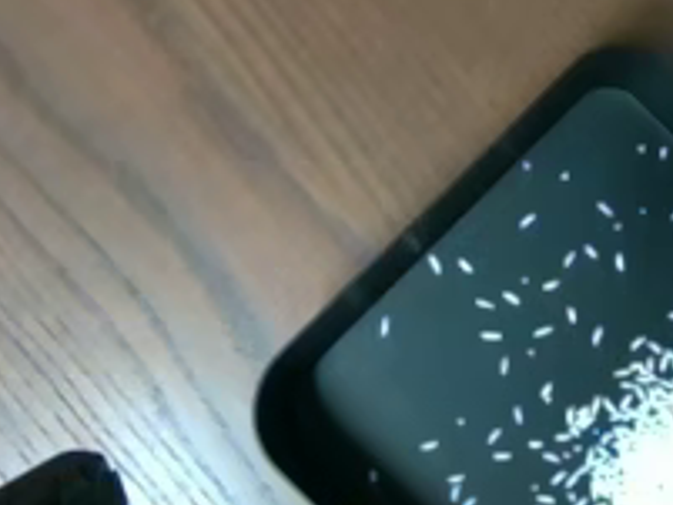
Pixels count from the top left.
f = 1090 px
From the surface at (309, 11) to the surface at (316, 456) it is 16.1 cm.
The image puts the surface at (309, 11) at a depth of 41.1 cm.
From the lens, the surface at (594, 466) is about 39.9 cm away.
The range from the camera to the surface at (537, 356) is 40.0 cm.
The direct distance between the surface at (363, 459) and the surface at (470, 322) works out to 6.1 cm.
